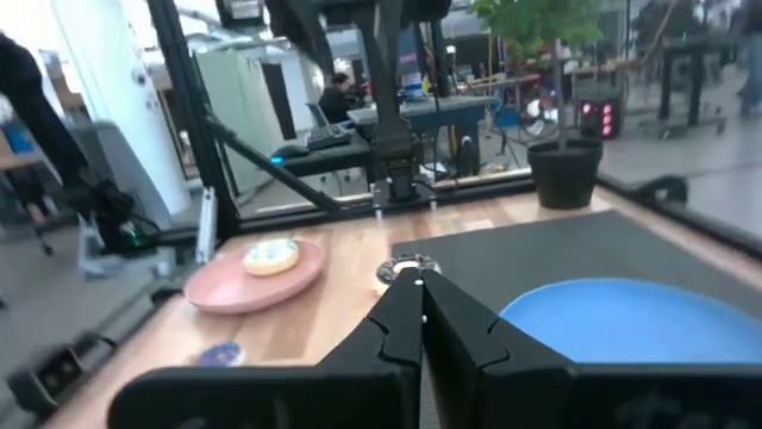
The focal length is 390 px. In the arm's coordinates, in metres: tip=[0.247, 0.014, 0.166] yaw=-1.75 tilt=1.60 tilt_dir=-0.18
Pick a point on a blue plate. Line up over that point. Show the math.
Blue plate: at (610, 321)
Going straight down, the gripper lands: below the image
Offset right in the image ≈ 0.177 m
Offset up in the image ≈ 0.202 m
Image right, in the arm's axes = (cos(yaw), sin(yaw)) = (cos(-1.75), sin(-1.75)) = (-0.178, -0.984)
Image up, in the arm's axes = (-sin(yaw), cos(yaw)) = (0.984, -0.178)
Move = offset right × image right + offset up × image up = 0.177 × (-0.178, -0.984) + 0.202 × (0.984, -0.178) = (0.167, -0.210) m
New position = tip + move = (0.247, 0.014) + (0.167, -0.210) = (0.414, -0.196) m
Distance to move = √(0.167² + (-0.210)²) = 0.268 m
Lined up before moving (within 0.02 m)? 0.268 ≥ 0.02, so no
